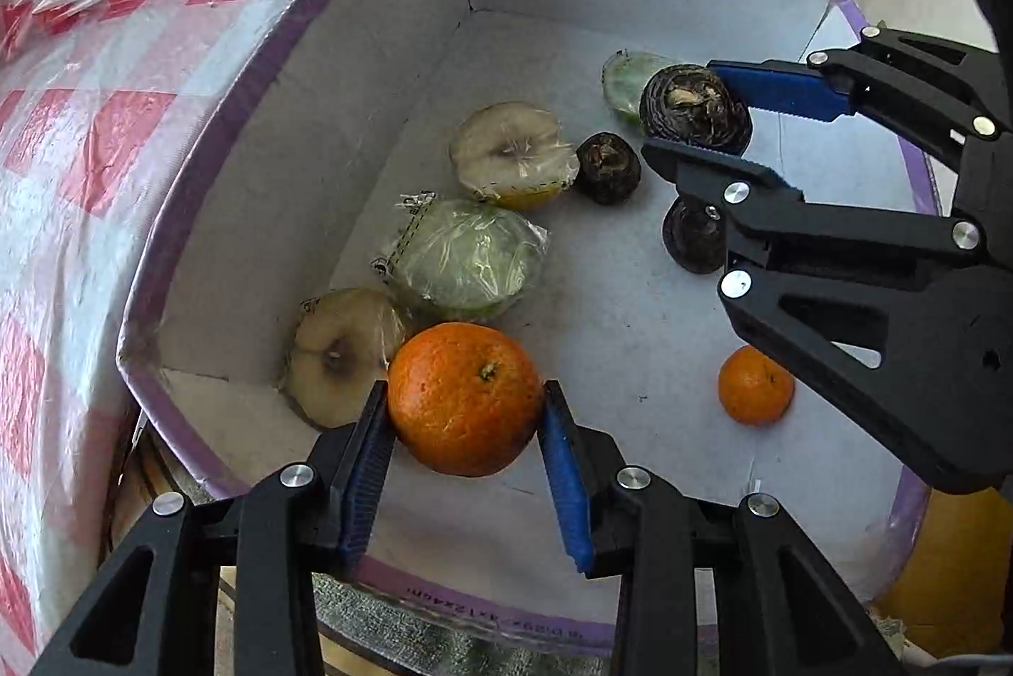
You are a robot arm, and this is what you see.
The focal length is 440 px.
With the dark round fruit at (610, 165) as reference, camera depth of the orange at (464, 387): closer.
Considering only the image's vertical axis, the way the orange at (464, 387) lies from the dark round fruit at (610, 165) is down.
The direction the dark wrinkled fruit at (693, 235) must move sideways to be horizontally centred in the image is left.
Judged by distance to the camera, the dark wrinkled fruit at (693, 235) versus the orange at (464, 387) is farther.
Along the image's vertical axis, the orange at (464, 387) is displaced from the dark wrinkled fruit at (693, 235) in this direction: down.
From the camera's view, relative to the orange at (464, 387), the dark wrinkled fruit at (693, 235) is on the right.
